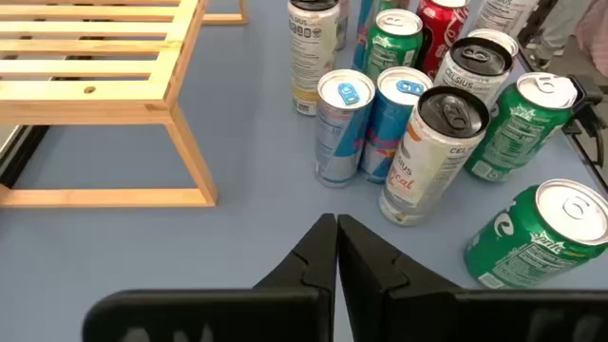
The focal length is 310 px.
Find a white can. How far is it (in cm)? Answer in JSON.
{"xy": [313, 15], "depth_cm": 31.1}
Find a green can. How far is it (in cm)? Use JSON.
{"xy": [543, 237], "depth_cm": 22.3}
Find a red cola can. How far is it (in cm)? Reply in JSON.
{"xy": [442, 13], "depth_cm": 38.5}
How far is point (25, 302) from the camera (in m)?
0.292
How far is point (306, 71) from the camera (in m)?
0.374
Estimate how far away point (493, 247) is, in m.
0.273
